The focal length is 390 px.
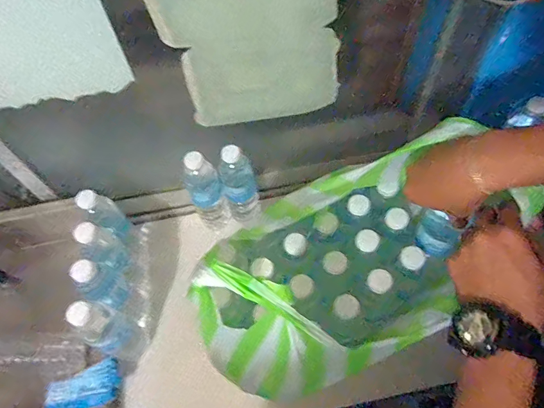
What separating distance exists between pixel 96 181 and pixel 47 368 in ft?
1.044

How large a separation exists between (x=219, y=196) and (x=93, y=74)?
28.5 centimetres

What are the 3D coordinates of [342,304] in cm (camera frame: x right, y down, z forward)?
(9.1, 13.0, 50.8)

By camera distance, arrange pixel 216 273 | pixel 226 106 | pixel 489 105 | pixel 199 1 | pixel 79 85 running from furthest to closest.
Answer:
pixel 489 105 > pixel 226 106 > pixel 79 85 > pixel 199 1 > pixel 216 273

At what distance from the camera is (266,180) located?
797mm

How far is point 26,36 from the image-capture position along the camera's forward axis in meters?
0.479

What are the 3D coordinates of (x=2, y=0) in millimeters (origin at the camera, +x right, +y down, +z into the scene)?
(-304, -229, 442)

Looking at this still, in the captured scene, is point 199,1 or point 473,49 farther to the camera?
point 473,49

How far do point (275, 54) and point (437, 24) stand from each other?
0.302 metres

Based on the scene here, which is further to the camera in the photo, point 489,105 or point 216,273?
point 489,105

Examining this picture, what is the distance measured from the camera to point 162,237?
0.790 metres

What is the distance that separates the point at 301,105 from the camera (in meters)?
0.657

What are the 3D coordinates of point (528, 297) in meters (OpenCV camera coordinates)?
(0.229, 0.083, 0.346)

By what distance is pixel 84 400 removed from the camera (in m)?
0.606

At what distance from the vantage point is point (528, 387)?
13.21 inches

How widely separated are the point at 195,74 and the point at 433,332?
45.7 centimetres

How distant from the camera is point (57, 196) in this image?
711 mm

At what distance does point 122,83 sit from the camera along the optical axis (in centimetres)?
55.0

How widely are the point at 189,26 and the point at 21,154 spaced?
1.169 ft

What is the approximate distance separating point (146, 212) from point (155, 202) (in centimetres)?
2.7

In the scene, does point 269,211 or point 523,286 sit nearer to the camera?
point 523,286

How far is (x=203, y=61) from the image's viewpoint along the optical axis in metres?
0.550

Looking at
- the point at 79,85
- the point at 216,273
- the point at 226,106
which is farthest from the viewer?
the point at 226,106
